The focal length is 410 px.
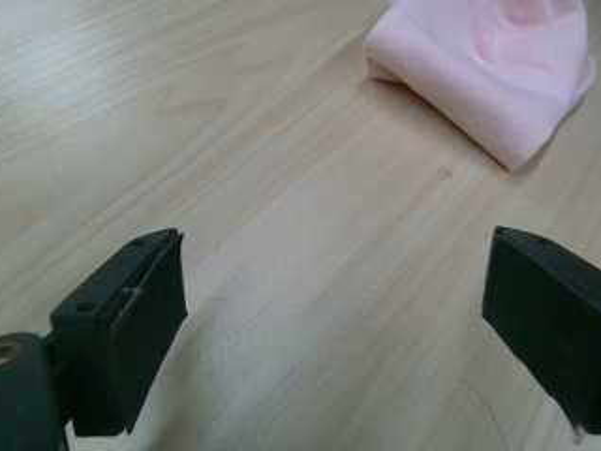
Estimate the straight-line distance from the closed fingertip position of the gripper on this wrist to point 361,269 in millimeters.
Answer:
27

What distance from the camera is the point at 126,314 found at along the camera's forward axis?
0.07 metres

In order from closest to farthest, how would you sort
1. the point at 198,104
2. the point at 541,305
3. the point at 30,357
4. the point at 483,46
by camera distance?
the point at 30,357
the point at 541,305
the point at 198,104
the point at 483,46

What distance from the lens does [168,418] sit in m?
0.11

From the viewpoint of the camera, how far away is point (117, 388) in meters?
0.07

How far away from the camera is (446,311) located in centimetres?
13.3

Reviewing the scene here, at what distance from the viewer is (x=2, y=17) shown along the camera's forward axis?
0.579 ft

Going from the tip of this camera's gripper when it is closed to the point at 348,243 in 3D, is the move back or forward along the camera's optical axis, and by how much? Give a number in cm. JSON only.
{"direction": "forward", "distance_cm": 2.8}

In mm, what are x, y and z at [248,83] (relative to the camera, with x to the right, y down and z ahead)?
(-22, -61, 176)

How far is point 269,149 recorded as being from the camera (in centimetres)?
15.8

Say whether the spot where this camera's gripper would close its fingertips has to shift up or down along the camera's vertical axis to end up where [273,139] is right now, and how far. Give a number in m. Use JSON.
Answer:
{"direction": "up", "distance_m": 0.041}

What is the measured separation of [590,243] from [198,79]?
6.70 inches

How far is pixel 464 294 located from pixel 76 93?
0.17 meters

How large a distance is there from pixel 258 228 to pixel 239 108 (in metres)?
0.06

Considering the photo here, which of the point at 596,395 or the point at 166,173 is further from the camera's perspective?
the point at 166,173

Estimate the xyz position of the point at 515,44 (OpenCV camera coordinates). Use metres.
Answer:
(0.099, -0.084, 0.188)

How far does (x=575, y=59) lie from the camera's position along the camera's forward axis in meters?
0.18

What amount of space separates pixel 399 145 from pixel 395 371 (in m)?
0.09

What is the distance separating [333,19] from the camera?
0.685 ft

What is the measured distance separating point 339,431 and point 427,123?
12.9 cm

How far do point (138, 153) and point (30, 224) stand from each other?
0.140 feet

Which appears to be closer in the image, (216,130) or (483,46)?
(216,130)

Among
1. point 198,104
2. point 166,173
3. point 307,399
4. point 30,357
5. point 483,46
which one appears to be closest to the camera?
point 30,357

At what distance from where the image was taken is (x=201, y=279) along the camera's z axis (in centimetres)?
12.7

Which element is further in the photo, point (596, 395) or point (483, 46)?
point (483, 46)

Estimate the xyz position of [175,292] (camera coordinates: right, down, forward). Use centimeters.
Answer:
(-2.8, 1.5, 9.0)

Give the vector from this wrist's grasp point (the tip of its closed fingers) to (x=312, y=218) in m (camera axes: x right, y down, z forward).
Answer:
(-0.004, -0.010, 0.031)
